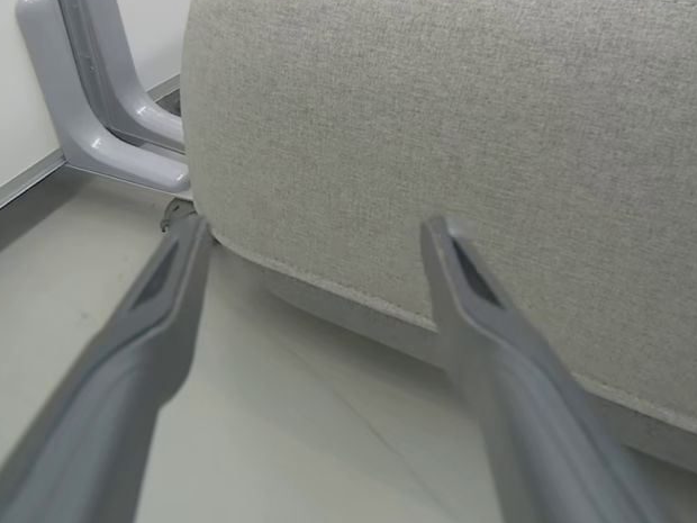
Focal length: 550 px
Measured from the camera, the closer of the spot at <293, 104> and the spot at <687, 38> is the spot at <687, 38>.
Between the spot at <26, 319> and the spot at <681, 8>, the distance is 55 cm.
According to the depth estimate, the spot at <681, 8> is 22 cm from the camera.
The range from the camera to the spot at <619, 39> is 22 cm.
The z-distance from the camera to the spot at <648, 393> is 32 cm.
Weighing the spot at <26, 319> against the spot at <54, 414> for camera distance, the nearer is the spot at <54, 414>.
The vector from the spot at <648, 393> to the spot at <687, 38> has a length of 19 cm.
